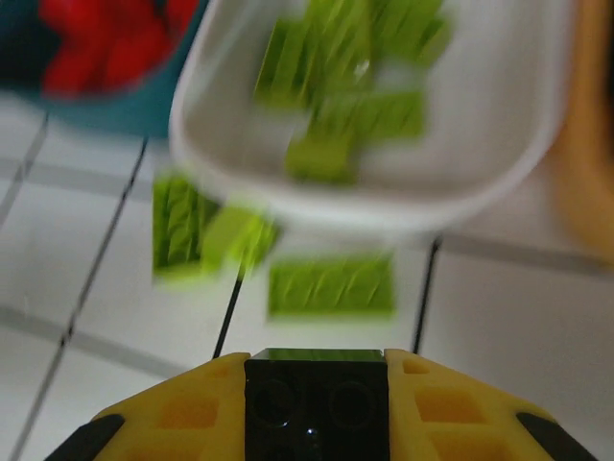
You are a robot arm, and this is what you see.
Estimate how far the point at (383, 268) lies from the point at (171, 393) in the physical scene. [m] Roughly 0.132 m.
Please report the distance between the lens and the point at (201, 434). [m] Roughly 0.058 m.
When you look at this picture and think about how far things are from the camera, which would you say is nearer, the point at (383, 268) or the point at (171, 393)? The point at (171, 393).
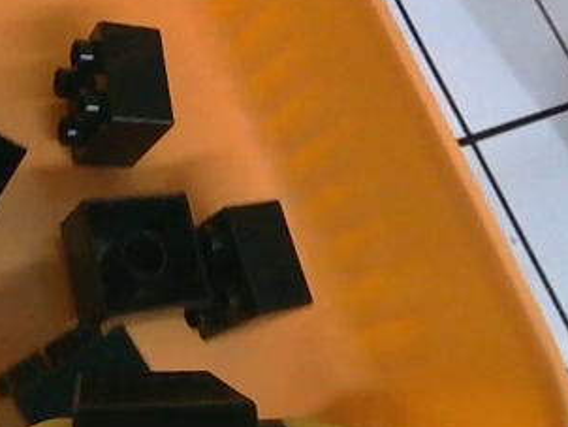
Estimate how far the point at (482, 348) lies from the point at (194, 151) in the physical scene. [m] Roughly 0.104 m.
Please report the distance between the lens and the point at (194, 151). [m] Roughly 0.243 m.
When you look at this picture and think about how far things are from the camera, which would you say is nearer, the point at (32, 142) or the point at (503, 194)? The point at (32, 142).
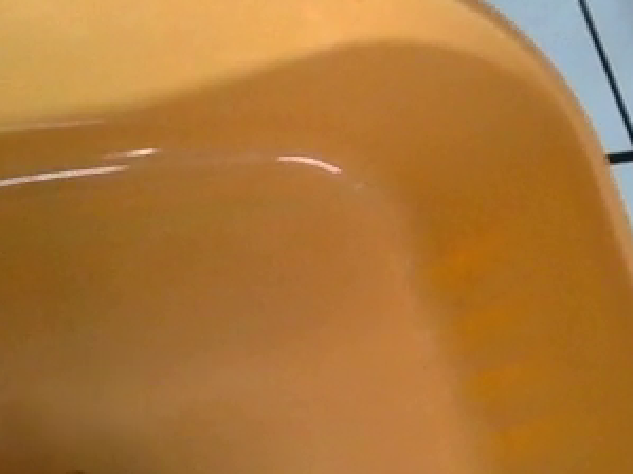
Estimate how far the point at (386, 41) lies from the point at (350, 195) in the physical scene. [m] Roughly 0.050 m.
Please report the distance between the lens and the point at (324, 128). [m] Roughly 0.211 m.
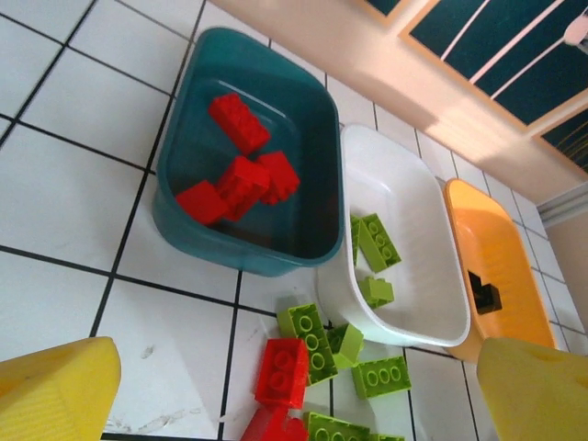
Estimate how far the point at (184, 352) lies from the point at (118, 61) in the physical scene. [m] Roughly 0.283 m.
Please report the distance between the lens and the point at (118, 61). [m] Roughly 0.353 m.
